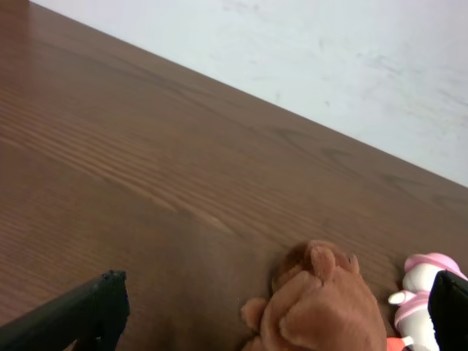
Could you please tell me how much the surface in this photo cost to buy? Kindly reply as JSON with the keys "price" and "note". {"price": null, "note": "I can't tell what the surface cost from a photo."}
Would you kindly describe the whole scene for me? A dark brown surface with a wood grain fills most of the view, and a pale area lies beyond its far edge. A fuzzy brown object that looks like a soft toy sits at the bottom, with a pink and white one at the right edge. Dark gripper fingers are partly visible at the lower left and right.
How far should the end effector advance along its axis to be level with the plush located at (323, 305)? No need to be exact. I'd say 61 mm.
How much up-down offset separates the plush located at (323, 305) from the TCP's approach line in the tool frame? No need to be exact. About 76 mm down.
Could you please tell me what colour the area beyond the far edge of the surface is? The area beyond the far edge of the surface is white.
